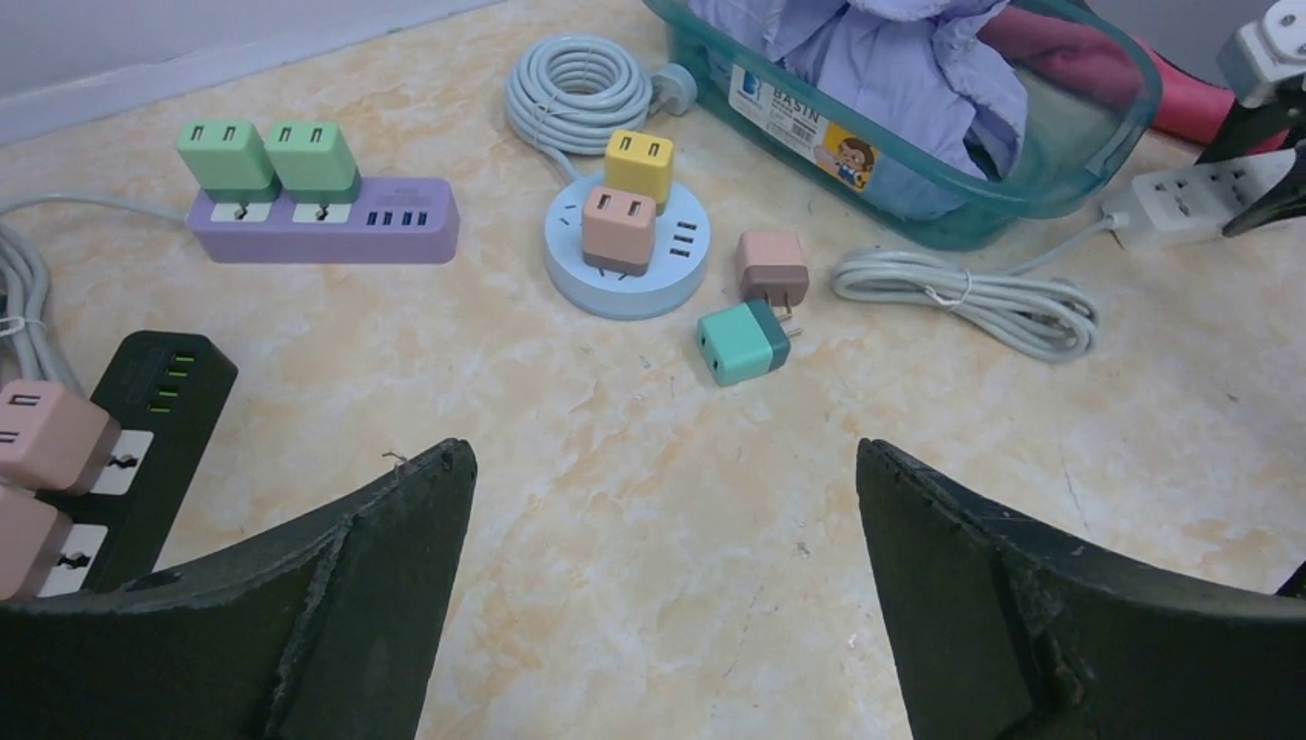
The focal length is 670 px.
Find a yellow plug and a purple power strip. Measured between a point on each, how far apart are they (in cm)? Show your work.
Yellow plug: at (641, 154), depth: about 40.4 cm
Purple power strip: at (396, 230), depth: about 41.8 cm
Difference across the image: about 16.1 cm
Depth difference = 41.8 - 40.4 = 1.4 cm
Distance = sqrt(difference across the image^2 + depth difference^2) = sqrt(16.1^2 + 1.4^2) = 16.2 cm
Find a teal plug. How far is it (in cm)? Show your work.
Pixel: (741, 332)
Edges: (704, 357), (781, 327)
Apparent span = sqrt((781 - 704)^2 + (357 - 327)^2) = 83 px
Real span: about 5.0 cm
Depth = focal length * real span / apparent span = 670 * 5.0 / 83 = 40.4 cm
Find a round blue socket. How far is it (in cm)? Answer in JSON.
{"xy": [618, 296], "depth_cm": 40.9}
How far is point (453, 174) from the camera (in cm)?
48.7
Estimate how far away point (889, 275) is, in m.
0.437
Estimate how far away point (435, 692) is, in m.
0.314
